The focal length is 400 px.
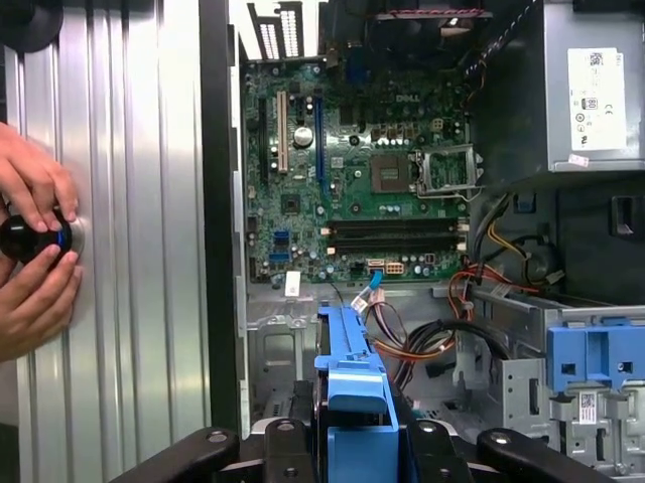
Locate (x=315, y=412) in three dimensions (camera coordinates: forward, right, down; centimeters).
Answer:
(12.7, -0.2, 5.3)

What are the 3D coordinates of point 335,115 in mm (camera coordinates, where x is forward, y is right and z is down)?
(439, 14, -146)

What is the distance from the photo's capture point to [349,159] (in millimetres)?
440

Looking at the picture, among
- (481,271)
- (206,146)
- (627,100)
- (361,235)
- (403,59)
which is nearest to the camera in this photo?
(206,146)

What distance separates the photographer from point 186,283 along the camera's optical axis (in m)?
0.454

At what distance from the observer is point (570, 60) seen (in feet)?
0.988

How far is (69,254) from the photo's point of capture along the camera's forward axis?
43.1 centimetres

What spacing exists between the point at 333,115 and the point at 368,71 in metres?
0.062

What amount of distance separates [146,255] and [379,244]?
0.264 m

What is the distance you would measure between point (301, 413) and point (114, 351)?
16.19 inches

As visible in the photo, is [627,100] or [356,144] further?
[356,144]

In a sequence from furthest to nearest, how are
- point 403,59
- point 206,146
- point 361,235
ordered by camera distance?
point 361,235, point 403,59, point 206,146

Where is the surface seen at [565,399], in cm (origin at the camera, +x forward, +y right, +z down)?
(30.0, 18.5, 11.7)

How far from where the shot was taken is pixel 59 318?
43.0cm

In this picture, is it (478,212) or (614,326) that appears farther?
(478,212)

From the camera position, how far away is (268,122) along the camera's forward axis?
0.435 metres

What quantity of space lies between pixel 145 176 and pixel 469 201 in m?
0.370

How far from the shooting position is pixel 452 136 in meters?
0.439

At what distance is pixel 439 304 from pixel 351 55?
0.947 feet

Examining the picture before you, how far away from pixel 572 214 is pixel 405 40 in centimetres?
26.1

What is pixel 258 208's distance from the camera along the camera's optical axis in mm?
437

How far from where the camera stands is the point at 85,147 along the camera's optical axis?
0.450 meters

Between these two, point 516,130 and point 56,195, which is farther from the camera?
point 56,195
